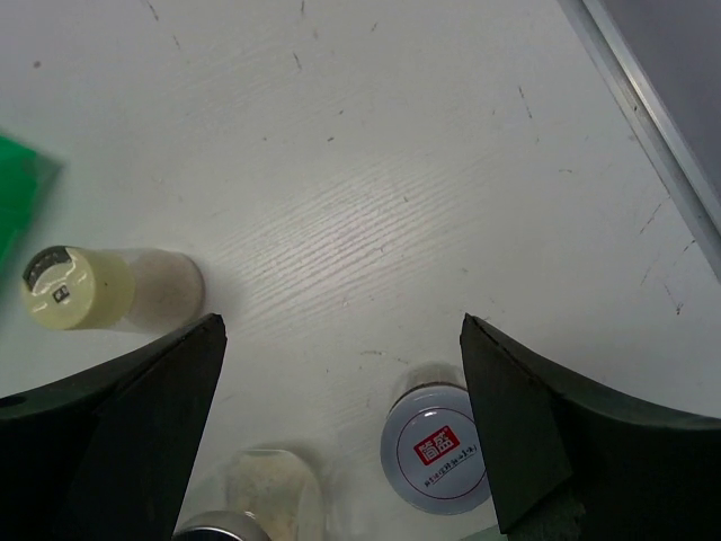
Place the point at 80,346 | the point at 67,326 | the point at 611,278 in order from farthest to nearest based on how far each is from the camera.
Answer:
the point at 80,346
the point at 611,278
the point at 67,326

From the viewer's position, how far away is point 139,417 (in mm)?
92

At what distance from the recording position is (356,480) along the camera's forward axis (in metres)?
0.315

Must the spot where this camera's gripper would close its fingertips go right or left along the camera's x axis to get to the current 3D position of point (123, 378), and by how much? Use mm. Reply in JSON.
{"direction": "left", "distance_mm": 42}

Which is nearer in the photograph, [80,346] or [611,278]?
[611,278]

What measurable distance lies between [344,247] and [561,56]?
0.206m

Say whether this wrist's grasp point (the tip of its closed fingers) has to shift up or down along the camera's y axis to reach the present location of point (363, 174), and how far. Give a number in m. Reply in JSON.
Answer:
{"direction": "up", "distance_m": 0.093}

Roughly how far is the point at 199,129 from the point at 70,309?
0.177m

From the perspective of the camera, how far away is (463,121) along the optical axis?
1.044 ft

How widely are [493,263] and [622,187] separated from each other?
3.97 inches

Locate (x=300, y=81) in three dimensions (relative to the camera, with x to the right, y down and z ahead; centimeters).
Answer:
(-4.7, -15.0, 33.8)

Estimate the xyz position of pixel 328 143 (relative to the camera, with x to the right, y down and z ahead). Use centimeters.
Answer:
(-2.4, -10.0, 33.2)

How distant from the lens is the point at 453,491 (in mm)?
215

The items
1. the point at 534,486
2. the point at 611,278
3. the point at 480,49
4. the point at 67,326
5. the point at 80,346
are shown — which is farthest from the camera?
the point at 80,346

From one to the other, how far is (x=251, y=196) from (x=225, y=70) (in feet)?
0.345

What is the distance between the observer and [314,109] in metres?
0.335

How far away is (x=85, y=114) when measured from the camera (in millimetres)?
363

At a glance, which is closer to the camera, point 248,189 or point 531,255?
point 531,255

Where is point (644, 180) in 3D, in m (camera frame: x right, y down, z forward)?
(0.194, -0.066, 0.298)

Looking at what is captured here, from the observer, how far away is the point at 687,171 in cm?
30.8

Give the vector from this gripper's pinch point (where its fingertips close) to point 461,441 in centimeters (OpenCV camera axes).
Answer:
(5.5, 6.3, 6.5)

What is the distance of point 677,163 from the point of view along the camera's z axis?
1.009 feet

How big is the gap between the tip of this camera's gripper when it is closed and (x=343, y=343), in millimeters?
175

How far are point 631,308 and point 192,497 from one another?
345 mm

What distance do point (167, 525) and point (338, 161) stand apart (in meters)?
0.269

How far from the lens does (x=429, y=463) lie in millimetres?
216

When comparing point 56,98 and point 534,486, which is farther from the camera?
point 56,98
